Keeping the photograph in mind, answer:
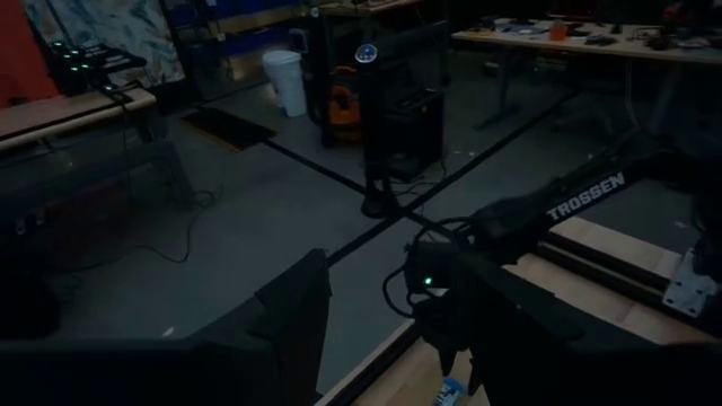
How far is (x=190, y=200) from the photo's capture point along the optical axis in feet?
8.952

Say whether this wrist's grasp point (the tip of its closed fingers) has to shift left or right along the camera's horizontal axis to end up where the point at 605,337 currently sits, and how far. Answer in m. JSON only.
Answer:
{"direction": "right", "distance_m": 0.030}

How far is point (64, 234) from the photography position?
2.579 m

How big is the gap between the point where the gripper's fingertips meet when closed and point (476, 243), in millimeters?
420

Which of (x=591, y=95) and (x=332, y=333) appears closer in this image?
(x=332, y=333)

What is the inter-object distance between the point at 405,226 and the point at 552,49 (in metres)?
1.660

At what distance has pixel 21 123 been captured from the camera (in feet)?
6.223

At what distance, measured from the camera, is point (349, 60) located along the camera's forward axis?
3.558 m

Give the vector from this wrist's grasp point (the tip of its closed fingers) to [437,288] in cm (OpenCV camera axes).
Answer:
(9.0, 9.2, 38.5)

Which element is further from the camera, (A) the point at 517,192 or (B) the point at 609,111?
(B) the point at 609,111

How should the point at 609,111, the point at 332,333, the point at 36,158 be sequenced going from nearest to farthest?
1. the point at 332,333
2. the point at 36,158
3. the point at 609,111

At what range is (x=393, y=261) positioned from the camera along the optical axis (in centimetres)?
205.9

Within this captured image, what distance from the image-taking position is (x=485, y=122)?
3323 millimetres

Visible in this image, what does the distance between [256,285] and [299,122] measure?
2.282 m

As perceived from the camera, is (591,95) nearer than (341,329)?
No

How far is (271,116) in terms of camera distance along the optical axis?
4.074 m

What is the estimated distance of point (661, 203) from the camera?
88.37 inches

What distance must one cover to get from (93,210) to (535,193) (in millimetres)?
3305

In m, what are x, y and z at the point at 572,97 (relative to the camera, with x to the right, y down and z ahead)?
(2.112, -1.098, 3.655)

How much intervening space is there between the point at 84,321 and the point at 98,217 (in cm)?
110.7

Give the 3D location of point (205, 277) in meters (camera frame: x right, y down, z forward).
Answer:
(-0.911, 0.415, 2.105)

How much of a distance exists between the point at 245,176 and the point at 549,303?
10.298 ft

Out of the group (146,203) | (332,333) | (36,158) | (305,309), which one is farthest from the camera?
(146,203)

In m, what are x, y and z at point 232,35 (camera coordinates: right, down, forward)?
(-1.730, -2.267, 4.812)

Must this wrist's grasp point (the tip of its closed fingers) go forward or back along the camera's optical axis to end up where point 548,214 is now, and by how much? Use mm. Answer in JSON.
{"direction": "forward", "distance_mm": 340}

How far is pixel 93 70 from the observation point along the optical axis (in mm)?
2265

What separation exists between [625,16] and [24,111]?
409.1 centimetres
